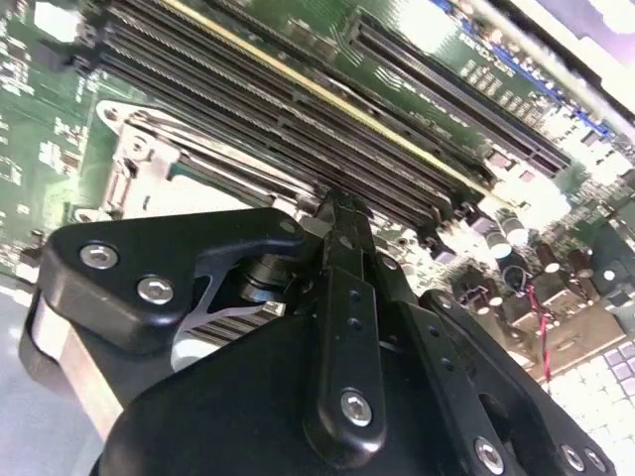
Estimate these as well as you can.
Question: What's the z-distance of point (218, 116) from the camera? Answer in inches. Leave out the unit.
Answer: 5.4

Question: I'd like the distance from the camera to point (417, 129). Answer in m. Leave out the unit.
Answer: 0.140

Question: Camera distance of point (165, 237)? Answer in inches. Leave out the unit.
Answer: 3.2

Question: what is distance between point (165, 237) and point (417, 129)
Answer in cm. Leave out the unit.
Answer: 9.7

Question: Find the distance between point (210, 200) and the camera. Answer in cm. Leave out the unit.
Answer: 15.5

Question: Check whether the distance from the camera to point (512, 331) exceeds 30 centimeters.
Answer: No

